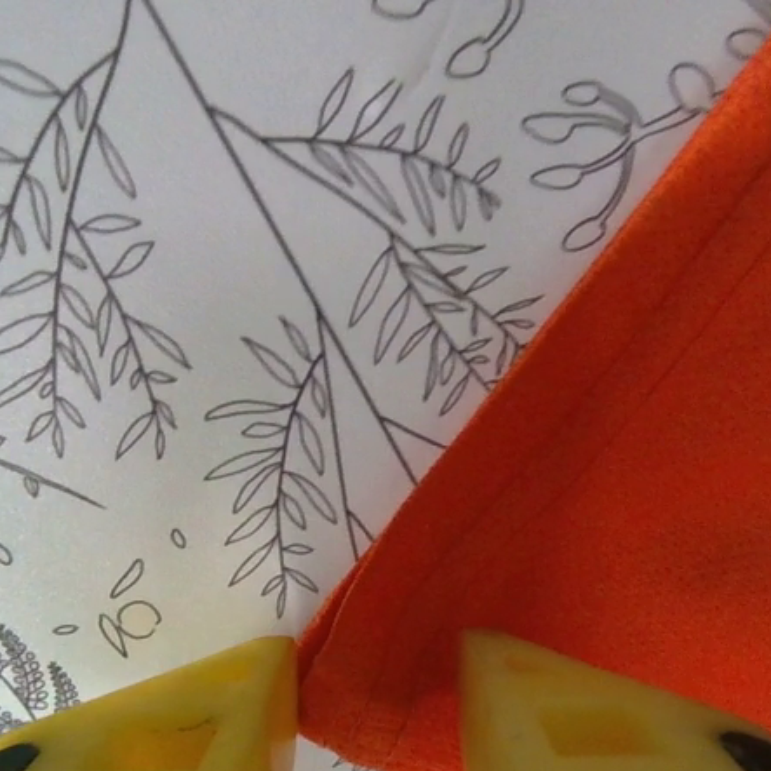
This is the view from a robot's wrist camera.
1. hmm, the t-shirt at pixel (672, 435)... left of my hand or right?
Right.
2. What depth does the camera see the t-shirt at pixel (672, 435) at? A rough figure will do.
Approximately 4 inches.
